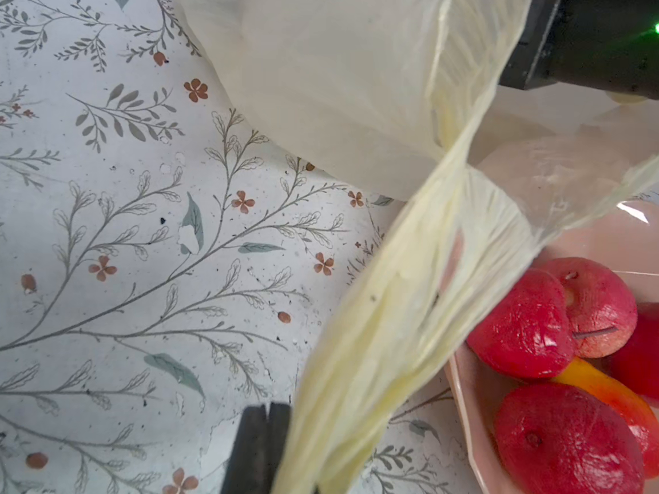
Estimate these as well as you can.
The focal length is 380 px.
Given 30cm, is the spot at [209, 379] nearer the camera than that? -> Yep.
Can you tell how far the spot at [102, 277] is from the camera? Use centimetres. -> 18.4cm or so.
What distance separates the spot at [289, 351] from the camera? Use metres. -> 0.220m.
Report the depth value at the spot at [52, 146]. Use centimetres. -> I'd estimate 18.6cm.
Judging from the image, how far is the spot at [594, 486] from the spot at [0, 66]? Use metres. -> I'd say 0.362m.
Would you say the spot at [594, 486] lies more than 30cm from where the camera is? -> Nope.
